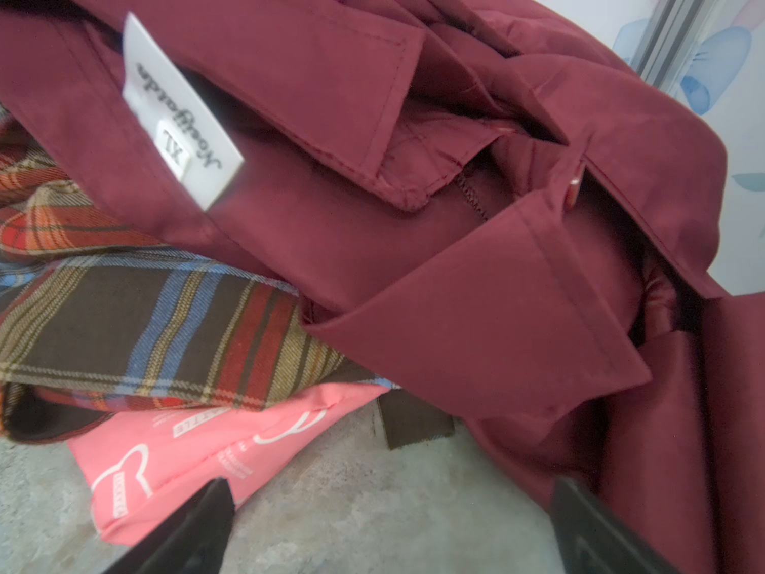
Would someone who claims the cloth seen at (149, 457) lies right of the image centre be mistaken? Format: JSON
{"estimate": "yes"}
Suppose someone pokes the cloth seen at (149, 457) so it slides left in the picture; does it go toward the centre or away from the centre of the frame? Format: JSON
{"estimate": "away from the centre"}
